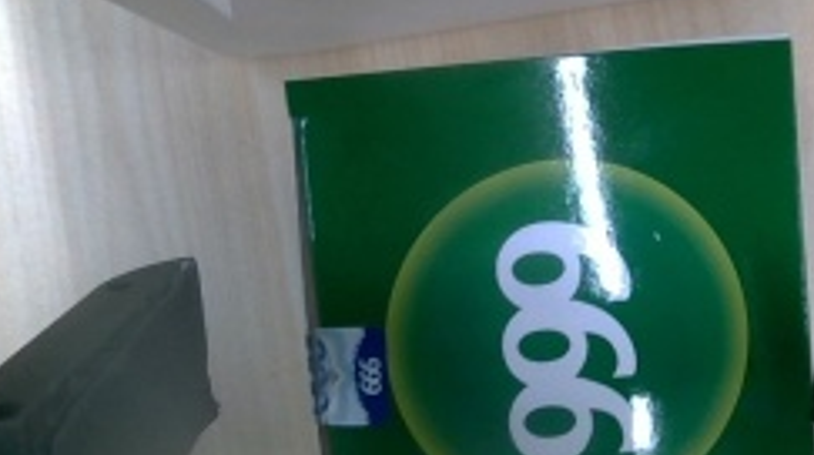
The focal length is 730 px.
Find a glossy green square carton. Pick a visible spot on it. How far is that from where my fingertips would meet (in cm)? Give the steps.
Where the fingertips would meet: pixel (505, 289), depth ~ 11.2 cm
Glossy green square carton: pixel (554, 242), depth ~ 10.9 cm
Ahead = object depth - fingertip depth = 10.9 - 11.2 = -0.3 cm
Right of the fingertips ~ 0.7 cm
Down from the fingertips ~ -0.7 cm
Straight-line distance = sqrt(ahead**2 + right**2 + down**2) = sqrt((-0.3)**2 + 0.7**2 + (-0.7)**2) = 1.0 cm
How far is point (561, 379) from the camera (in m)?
0.110
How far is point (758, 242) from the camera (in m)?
0.109
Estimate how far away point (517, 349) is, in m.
0.110
